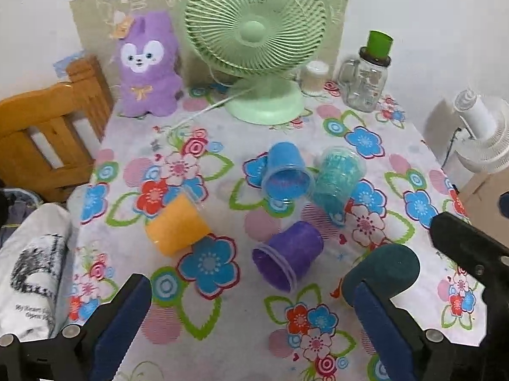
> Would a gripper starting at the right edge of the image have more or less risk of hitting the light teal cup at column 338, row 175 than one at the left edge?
more
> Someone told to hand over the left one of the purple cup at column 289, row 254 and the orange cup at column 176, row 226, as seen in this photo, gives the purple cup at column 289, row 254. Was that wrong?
yes
